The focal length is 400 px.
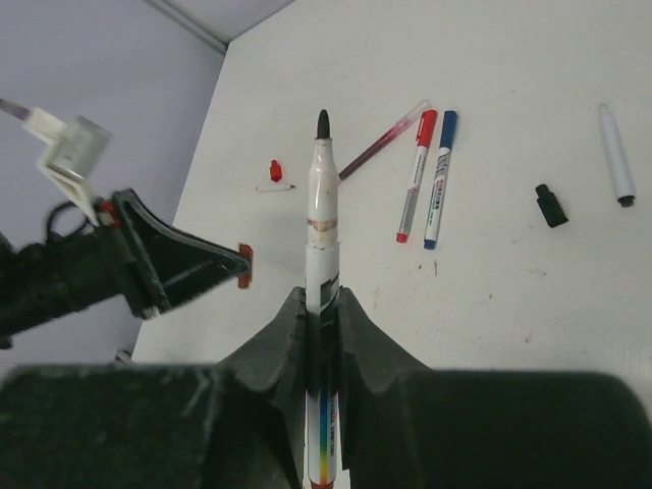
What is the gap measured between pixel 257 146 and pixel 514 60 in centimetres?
40.8

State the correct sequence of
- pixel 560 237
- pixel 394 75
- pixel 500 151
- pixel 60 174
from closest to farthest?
pixel 60 174, pixel 560 237, pixel 500 151, pixel 394 75

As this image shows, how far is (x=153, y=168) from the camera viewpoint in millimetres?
847

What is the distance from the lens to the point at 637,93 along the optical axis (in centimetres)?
28.4

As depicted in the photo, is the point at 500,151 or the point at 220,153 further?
the point at 220,153

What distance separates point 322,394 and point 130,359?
0.778 metres

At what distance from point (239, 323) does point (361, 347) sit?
484 millimetres

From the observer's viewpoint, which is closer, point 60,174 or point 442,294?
point 60,174

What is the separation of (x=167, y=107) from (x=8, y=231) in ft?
1.277

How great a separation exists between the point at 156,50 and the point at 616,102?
2.805ft

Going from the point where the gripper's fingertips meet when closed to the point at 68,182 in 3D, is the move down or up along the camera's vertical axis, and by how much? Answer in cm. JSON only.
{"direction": "up", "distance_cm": 6.3}

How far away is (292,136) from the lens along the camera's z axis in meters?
0.584

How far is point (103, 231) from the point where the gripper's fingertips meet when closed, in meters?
0.211

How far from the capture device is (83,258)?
29.4 cm

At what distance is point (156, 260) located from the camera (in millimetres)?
316

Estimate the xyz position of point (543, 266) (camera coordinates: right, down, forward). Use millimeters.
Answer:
(161, 14, 295)

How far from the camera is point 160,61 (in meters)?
0.845

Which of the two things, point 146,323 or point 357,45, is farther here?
point 146,323

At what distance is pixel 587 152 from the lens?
0.295 m

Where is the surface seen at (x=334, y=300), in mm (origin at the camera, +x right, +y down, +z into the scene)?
(2, 16, 118)

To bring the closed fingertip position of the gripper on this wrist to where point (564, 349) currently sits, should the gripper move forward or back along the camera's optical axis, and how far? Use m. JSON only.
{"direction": "forward", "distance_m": 0.121}

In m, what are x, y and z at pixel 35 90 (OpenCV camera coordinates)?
(-0.520, -0.279, 0.697)

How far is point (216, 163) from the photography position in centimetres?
74.1

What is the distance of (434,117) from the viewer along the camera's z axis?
15.82 inches

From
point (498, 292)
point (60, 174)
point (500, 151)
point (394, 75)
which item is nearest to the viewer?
point (60, 174)

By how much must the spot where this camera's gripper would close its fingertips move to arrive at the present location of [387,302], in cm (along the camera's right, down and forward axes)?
(6.0, 3.6, 23.5)

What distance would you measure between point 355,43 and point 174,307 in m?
0.427
